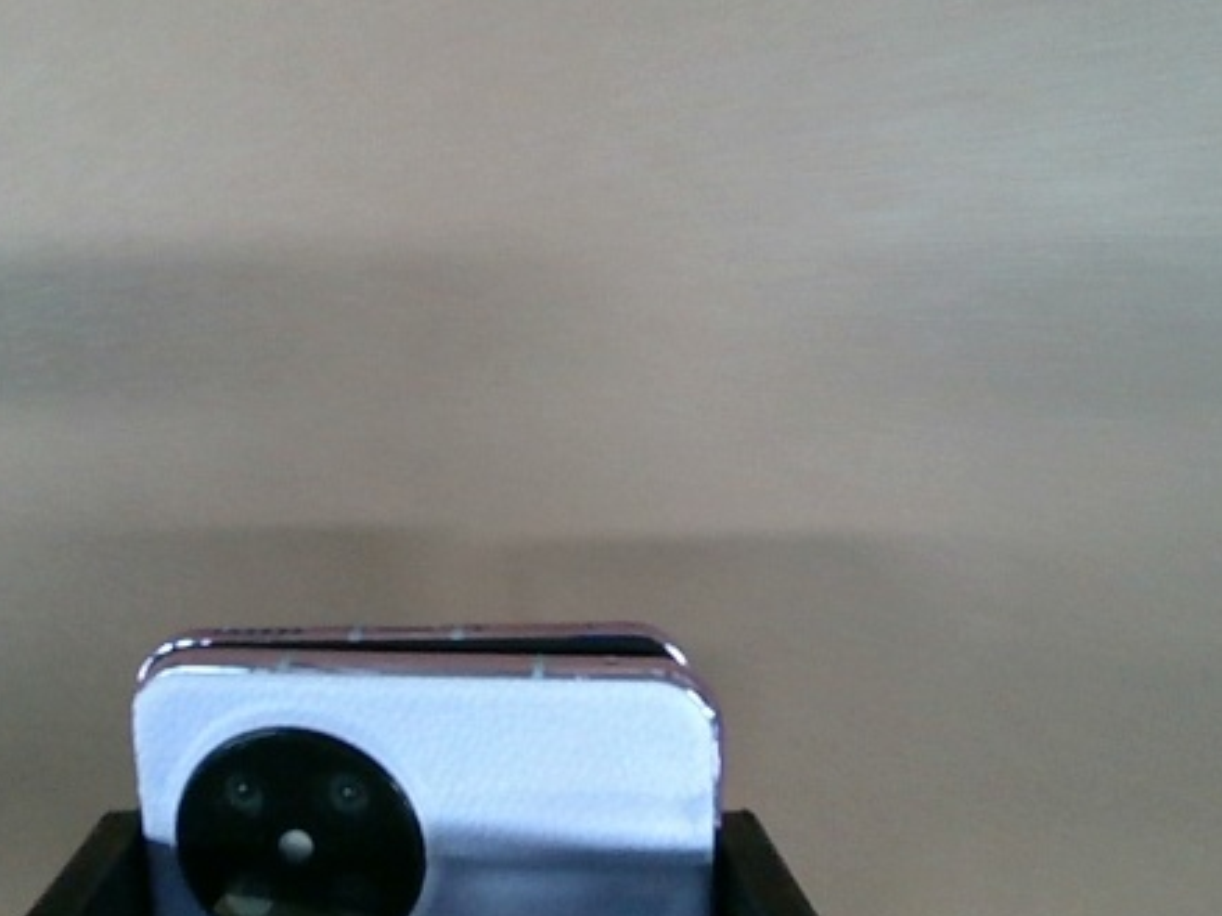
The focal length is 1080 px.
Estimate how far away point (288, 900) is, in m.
0.13
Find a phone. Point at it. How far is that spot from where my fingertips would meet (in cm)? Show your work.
Where the fingertips would meet: at (434, 839), depth: about 16.4 cm
Phone: at (432, 847), depth: about 12.8 cm
Ahead = object depth - fingertip depth = 12.8 - 16.4 = -3.6 cm
Right of the fingertips: about 0.2 cm
Down from the fingertips: about -1.2 cm
Straight-line distance = sqrt(ahead^2 + right^2 + down^2) = sqrt((-3.6)^2 + 0.2^2 + (-1.2)^2) = 3.8 cm
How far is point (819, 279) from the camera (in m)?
0.20
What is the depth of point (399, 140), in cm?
20.2
